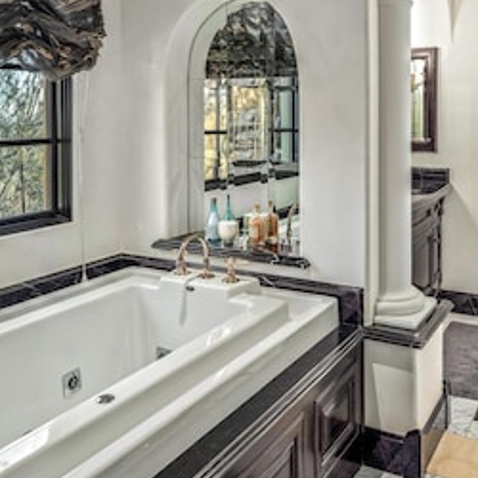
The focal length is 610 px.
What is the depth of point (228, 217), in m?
3.018
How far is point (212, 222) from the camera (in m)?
3.080
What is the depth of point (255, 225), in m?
2.938
